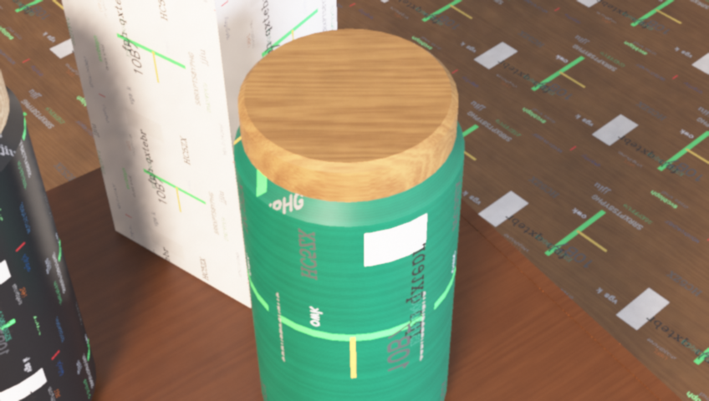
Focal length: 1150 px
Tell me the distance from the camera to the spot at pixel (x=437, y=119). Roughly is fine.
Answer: 32 centimetres.
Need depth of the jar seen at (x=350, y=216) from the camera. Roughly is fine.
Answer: 32 centimetres.
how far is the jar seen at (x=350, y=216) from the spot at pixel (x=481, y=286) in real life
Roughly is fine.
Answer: 16 centimetres.
